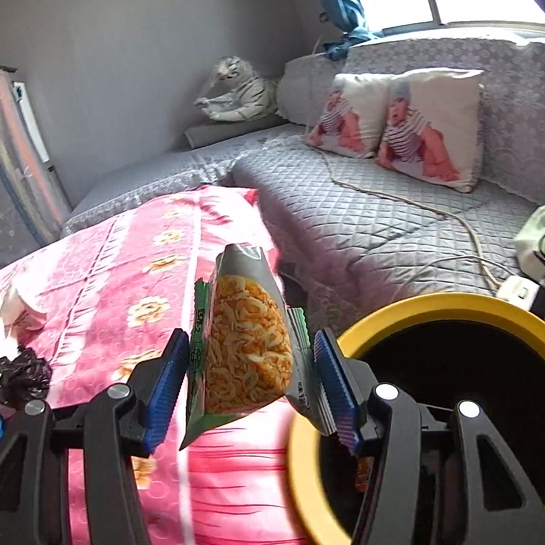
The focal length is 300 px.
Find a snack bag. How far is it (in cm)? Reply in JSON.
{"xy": [251, 352], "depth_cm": 9.2}
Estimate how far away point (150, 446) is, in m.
0.063
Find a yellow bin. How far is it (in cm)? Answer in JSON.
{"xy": [449, 348], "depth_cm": 24.1}
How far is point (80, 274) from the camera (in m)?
0.435
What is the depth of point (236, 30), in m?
1.837
